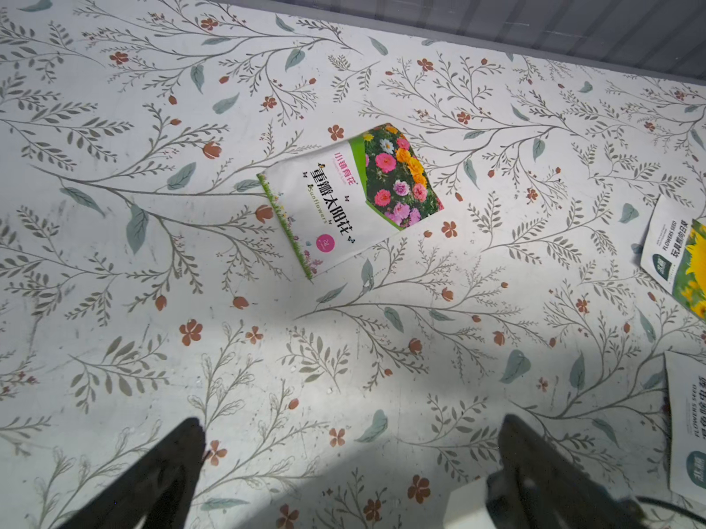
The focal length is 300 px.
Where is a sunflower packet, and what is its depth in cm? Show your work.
Pixel: (347, 193)
Edges: (282, 226), (418, 159)
Span in pixels = √((418 − 282)² + (226 − 159)²) = 152 px
True span ≈ 14.8 cm
Depth = focal length × true span / span in pixels = 300 × 14.8 / 152 = 29.2 cm
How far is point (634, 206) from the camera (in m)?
0.330
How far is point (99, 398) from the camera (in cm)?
20.0
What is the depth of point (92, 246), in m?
0.227
